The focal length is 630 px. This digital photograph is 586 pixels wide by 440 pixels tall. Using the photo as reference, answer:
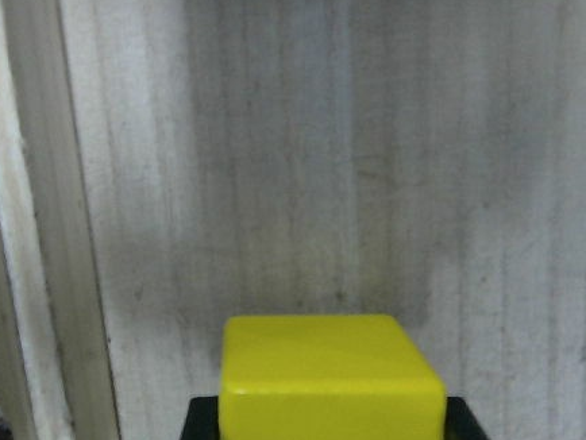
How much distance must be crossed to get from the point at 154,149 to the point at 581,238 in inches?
4.89

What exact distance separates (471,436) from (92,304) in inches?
4.25

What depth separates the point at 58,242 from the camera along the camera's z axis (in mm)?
167

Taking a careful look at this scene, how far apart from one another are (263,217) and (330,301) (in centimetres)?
3.1

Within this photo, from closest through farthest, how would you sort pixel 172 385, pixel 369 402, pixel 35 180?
pixel 369 402 → pixel 35 180 → pixel 172 385

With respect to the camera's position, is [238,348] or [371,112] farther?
[371,112]

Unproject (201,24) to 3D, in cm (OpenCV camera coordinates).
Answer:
(-2.4, -5.1, 16.5)

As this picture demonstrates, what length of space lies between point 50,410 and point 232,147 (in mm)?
87

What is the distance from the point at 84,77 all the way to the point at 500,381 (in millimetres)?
148

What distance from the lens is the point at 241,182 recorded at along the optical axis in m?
0.17

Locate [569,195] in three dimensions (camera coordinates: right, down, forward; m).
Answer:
(0.078, -0.007, 0.182)

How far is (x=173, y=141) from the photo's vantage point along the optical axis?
0.17 metres

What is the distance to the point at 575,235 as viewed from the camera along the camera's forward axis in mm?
185

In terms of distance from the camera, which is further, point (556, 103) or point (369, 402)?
point (556, 103)

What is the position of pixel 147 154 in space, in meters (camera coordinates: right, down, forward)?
(-0.039, -0.018, 0.171)

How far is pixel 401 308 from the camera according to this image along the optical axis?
0.605ft

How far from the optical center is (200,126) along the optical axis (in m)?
0.17

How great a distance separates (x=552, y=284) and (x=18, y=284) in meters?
0.15

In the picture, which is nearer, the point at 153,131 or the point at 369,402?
the point at 369,402

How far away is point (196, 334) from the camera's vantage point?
0.598 ft

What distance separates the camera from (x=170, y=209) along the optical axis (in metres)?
0.17

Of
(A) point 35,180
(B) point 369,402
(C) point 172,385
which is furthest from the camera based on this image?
(C) point 172,385

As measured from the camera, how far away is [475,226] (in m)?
0.18
